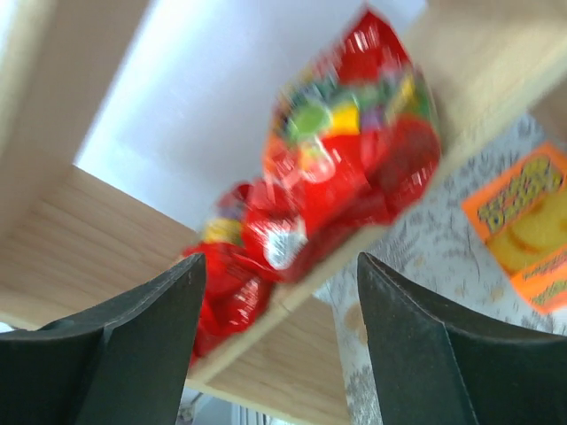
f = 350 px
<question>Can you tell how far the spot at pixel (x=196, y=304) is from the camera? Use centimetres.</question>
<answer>The spot at pixel (x=196, y=304) appears at a camera distance of 13.1 centimetres.</answer>
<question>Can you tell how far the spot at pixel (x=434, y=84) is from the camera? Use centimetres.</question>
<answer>The spot at pixel (x=434, y=84) appears at a camera distance of 24.0 centimetres.</answer>
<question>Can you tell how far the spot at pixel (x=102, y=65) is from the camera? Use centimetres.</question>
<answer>The spot at pixel (x=102, y=65) appears at a camera distance of 28.0 centimetres.</answer>
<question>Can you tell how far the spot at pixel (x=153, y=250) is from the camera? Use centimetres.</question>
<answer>The spot at pixel (x=153, y=250) appears at a camera distance of 40.5 centimetres.</answer>
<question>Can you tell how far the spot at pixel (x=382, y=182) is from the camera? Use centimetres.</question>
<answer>The spot at pixel (x=382, y=182) appears at a camera distance of 17.7 centimetres.</answer>
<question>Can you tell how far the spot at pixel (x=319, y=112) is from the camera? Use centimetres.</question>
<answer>The spot at pixel (x=319, y=112) appears at a camera distance of 21.0 centimetres.</answer>
